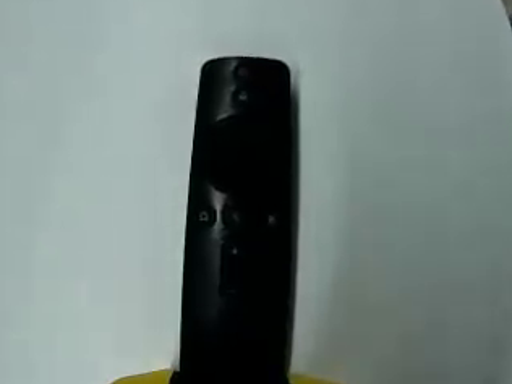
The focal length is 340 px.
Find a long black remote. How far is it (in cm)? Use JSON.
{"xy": [237, 285], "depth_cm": 10.5}
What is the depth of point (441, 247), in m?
0.128
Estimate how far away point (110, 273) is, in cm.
13.1
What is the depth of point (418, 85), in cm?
14.2
